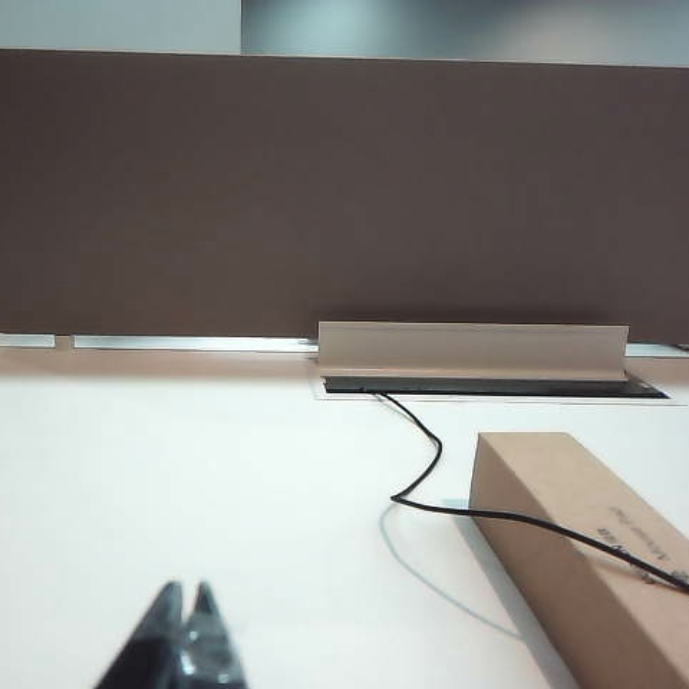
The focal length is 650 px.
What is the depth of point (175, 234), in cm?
77.0
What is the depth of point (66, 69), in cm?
70.7
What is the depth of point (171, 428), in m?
0.609
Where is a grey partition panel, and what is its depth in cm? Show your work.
Position in the image: (326, 194)
Opposite edges: (322, 321), (326, 60)
Size in the image = √((326 − 322)² + (321 − 60)²) = 261 px
Physical size ≈ 29.4 cm
Depth = focal length × physical size / size in the image = 650 × 29.4 / 261 = 73.2 cm
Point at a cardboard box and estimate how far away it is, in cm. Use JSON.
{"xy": [584, 551], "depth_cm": 33.5}
